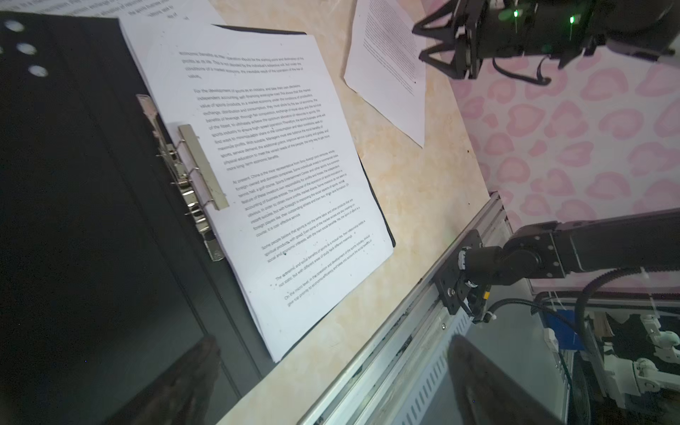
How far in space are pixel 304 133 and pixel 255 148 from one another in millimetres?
68

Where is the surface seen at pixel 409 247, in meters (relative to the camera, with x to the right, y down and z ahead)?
(0.122, 0.052, 0.374)

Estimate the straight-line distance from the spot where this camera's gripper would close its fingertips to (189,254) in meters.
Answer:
0.15

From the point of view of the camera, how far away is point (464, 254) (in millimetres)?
432

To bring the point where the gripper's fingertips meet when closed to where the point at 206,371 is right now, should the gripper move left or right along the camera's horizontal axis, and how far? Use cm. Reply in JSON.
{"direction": "left", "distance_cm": 4.4}

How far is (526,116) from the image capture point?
57.2cm

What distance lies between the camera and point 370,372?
0.28 m

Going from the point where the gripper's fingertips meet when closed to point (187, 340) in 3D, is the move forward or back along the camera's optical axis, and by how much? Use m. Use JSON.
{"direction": "forward", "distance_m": 0.088}

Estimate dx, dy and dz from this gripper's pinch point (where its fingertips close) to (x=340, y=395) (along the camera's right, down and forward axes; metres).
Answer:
(0.010, 0.131, 0.158)

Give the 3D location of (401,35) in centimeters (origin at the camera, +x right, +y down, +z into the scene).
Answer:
(14.5, -34.2, 49.3)

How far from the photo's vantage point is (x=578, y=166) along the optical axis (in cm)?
53.8

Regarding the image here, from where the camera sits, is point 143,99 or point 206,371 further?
point 143,99

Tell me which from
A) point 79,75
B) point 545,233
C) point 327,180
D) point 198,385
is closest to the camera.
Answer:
point 198,385

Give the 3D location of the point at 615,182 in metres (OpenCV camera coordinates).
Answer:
(0.606, -0.059, 0.509)

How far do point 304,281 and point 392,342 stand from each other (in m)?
0.15

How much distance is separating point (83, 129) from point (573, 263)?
0.53m

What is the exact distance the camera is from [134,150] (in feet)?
0.60

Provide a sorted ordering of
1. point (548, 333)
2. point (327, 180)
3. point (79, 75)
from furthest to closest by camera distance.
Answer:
1. point (548, 333)
2. point (327, 180)
3. point (79, 75)

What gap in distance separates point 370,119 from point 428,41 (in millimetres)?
356

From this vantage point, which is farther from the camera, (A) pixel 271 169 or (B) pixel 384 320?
(B) pixel 384 320

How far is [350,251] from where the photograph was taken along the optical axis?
0.972ft

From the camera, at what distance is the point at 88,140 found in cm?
17.0

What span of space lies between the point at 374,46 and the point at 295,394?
0.49 meters

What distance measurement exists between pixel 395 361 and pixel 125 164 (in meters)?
0.35

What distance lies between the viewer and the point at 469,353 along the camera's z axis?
8.0 centimetres

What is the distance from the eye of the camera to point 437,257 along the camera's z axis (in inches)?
16.39

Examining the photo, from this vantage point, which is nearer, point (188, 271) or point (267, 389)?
point (188, 271)
